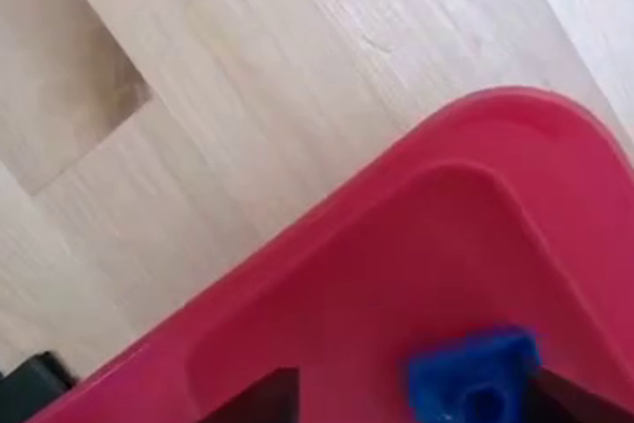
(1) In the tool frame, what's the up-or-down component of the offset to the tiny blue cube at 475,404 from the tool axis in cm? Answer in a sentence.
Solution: Offset is 2.1 cm down.
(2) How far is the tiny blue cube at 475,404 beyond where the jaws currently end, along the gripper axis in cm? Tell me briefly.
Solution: 2.7 cm along the approach axis.
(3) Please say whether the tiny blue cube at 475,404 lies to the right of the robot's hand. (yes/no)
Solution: yes
